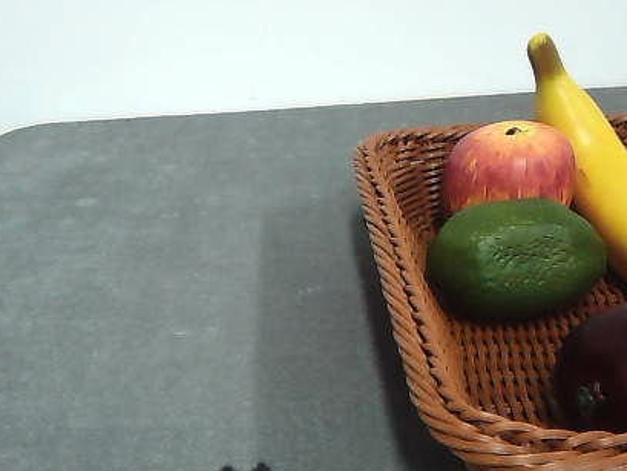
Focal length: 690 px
**Question:** Placing a thin print of this photo face down on a lightbox and looking down through the paper, which side would the red apple appear on: left or right?
**Answer:** left

**Question:** Using the usual image convention with the origin at the top-left corner, which has a smaller row index: the green fruit at pixel (512, 256) or the red apple?
**Answer:** the red apple

**Question:** If this photo were flipped vertically, which side would the red apple be on, left or right?
**Answer:** right

